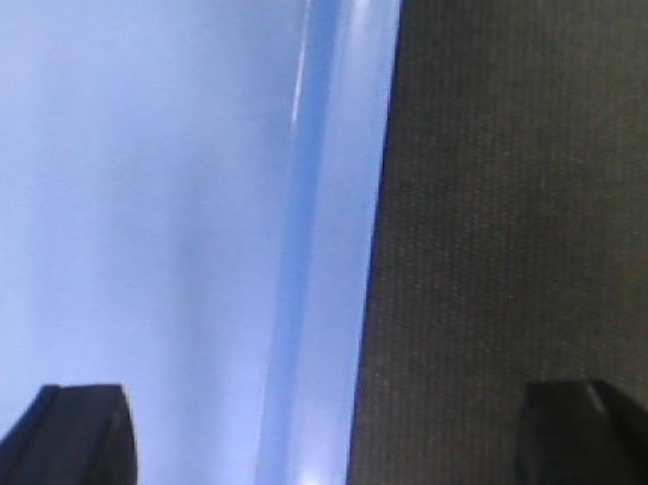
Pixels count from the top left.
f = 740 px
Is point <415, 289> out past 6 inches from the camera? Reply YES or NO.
YES
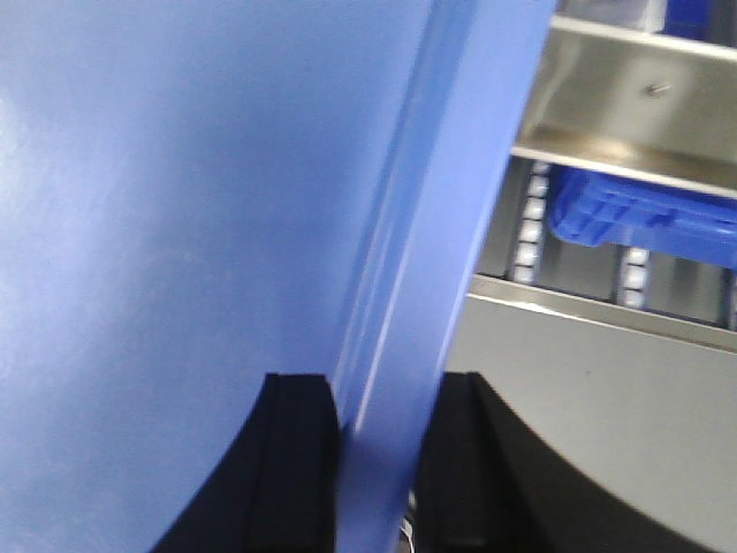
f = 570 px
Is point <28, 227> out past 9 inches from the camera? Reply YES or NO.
NO
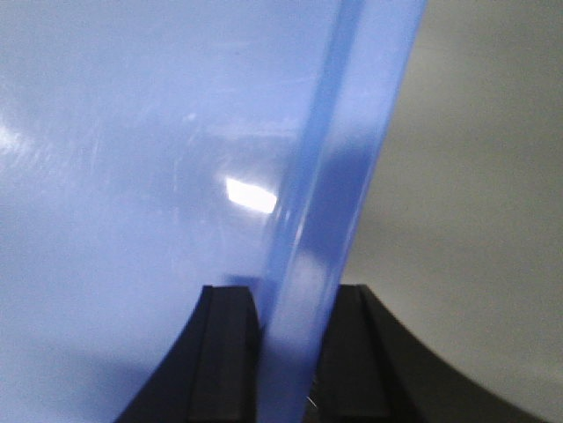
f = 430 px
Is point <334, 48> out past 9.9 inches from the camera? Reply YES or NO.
NO
